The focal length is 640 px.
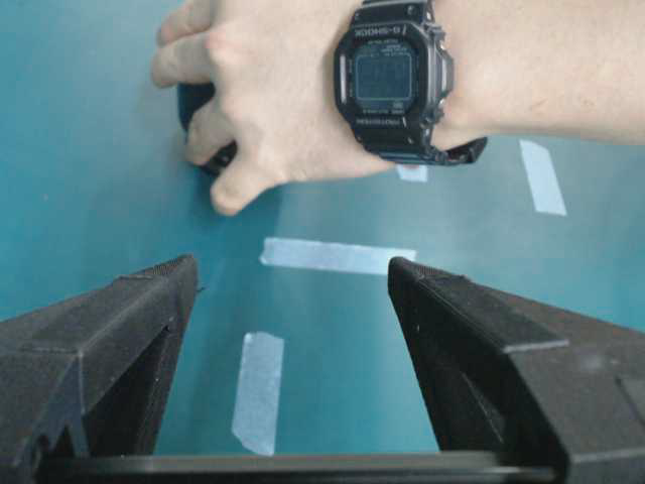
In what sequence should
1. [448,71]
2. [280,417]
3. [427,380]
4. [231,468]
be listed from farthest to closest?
[280,417]
[448,71]
[427,380]
[231,468]

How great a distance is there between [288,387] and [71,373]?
205 millimetres

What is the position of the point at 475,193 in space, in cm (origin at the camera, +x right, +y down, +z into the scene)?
(9.5, -2.6, 37.2)

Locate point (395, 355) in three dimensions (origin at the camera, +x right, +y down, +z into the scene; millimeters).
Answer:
(39, 54, 294)

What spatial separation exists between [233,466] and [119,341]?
3.5 cm

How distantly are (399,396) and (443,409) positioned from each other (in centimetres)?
15.8

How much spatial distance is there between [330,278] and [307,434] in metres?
0.08

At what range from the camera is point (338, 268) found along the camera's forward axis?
0.32 m

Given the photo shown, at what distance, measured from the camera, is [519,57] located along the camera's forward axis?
20.9 centimetres

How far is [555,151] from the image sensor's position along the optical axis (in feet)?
1.33

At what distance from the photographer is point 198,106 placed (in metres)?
0.33

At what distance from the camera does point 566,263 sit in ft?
1.12

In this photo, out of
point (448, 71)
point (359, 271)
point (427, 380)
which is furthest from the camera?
point (359, 271)

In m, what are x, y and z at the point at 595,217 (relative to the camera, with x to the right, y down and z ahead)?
(0.164, -0.012, 0.369)

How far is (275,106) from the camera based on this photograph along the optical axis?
0.25 meters

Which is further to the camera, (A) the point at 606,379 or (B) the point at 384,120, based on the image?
(B) the point at 384,120

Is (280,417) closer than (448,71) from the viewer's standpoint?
No

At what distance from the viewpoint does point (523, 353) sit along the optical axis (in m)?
0.08

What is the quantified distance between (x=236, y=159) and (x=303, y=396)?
0.11m

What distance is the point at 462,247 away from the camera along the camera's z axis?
343 millimetres

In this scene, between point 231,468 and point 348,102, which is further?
point 348,102

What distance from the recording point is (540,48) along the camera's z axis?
0.675 ft

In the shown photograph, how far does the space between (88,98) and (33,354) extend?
343 millimetres
